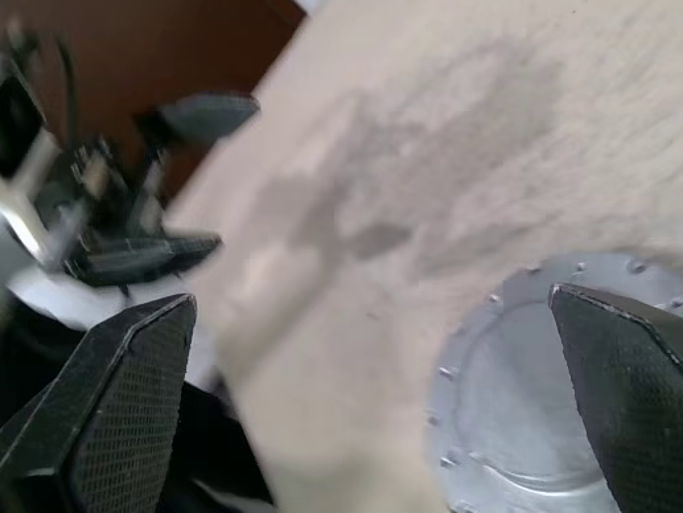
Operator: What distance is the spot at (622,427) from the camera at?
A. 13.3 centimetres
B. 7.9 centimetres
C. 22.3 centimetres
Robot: B.
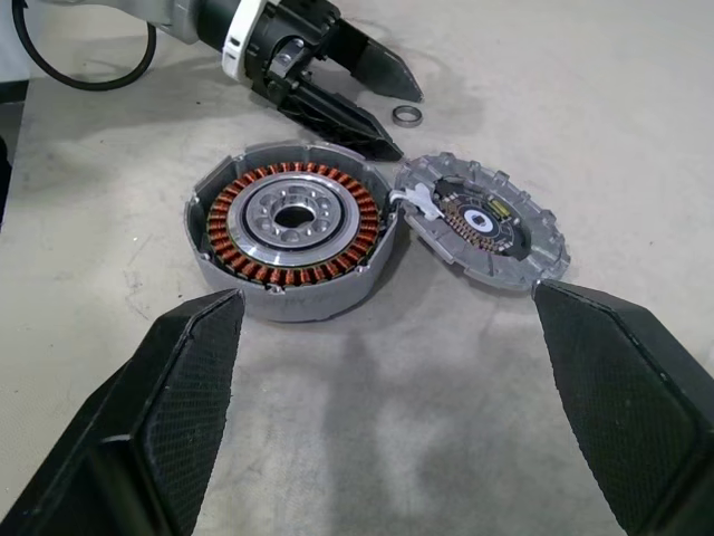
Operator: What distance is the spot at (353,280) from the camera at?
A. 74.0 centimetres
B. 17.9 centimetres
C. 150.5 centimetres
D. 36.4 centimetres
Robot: B.
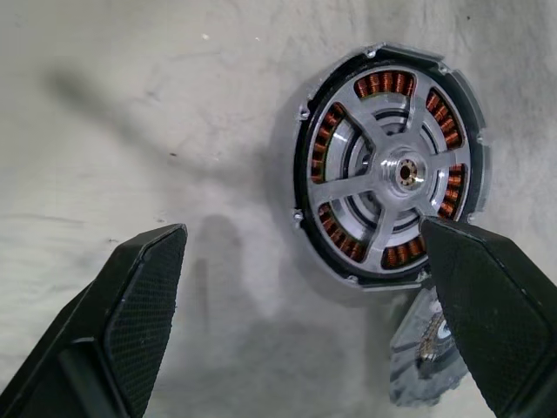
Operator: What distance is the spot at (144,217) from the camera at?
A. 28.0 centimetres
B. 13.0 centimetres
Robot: B.
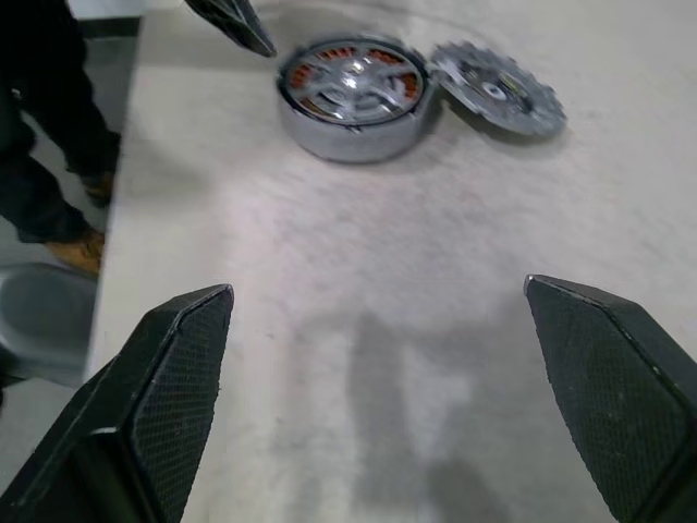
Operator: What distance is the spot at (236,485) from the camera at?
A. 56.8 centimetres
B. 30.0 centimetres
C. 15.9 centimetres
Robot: C.
